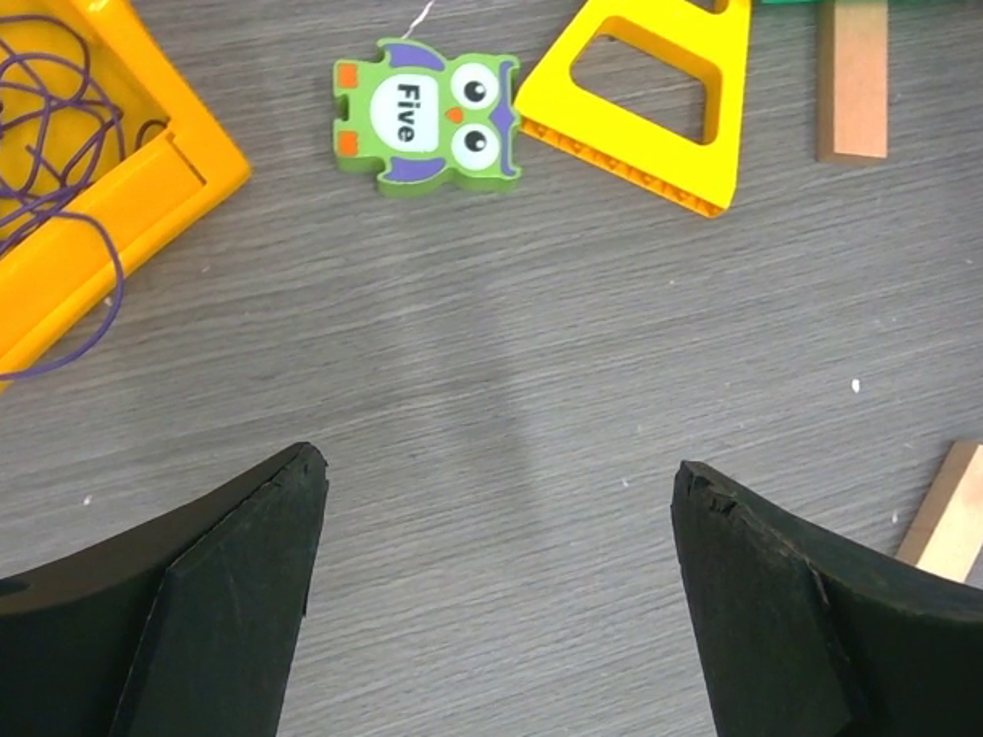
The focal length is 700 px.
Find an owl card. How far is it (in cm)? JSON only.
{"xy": [427, 124], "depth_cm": 25.7}
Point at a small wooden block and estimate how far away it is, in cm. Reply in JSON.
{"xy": [964, 500], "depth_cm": 29.9}
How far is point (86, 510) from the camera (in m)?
0.252
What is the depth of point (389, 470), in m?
0.271
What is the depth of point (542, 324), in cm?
28.2
